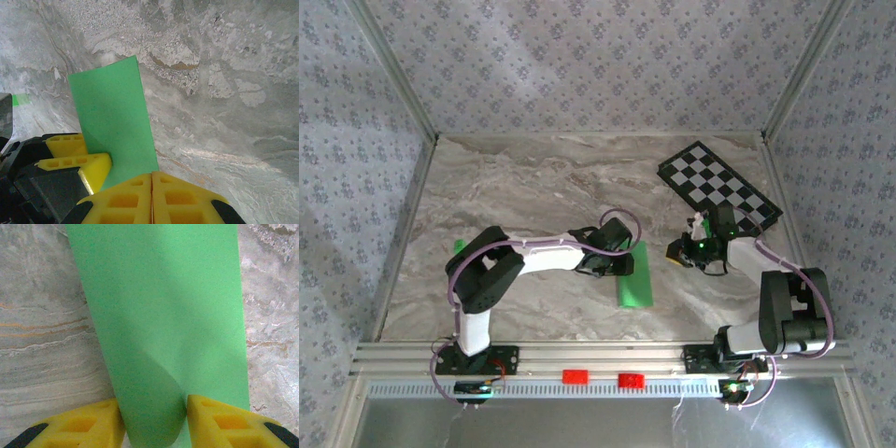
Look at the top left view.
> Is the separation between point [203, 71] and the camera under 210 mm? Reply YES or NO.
YES
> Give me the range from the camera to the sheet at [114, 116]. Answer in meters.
0.174 m.
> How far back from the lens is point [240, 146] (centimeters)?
Close to 10.3 cm.
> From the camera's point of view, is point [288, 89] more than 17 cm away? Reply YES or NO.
NO
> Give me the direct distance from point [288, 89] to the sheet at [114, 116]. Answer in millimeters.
I get 134 mm.
